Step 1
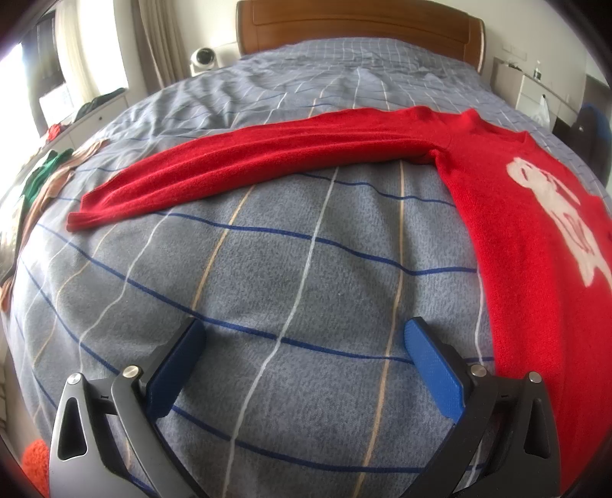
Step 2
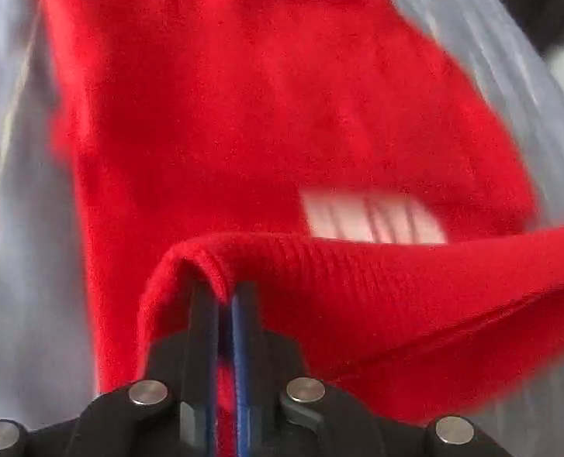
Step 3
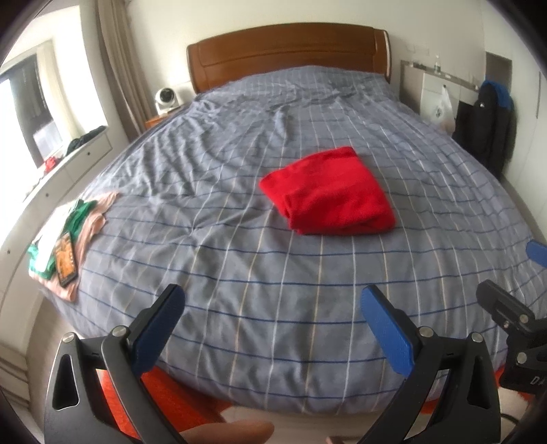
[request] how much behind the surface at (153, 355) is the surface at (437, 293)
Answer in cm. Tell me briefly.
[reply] With the surface at (153, 355) set to zero depth, the surface at (437, 293) sits at 15.3 cm.
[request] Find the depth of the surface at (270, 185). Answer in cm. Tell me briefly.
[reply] Seen from the camera, the surface at (270, 185) lies at a depth of 41.5 cm.
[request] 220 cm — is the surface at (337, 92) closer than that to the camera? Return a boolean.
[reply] true
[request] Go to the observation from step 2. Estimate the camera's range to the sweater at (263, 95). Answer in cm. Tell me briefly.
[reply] Seen from the camera, the sweater at (263, 95) lies at a depth of 27.6 cm.
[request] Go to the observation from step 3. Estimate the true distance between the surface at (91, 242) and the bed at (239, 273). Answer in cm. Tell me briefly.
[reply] A string stretched from the surface at (91, 242) to the bed at (239, 273) would measure 40.7 cm.
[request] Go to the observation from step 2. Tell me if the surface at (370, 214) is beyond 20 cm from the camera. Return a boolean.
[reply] true
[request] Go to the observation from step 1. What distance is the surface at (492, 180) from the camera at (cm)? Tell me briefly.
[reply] Measured from the camera, the surface at (492, 180) is 14.2 cm away.
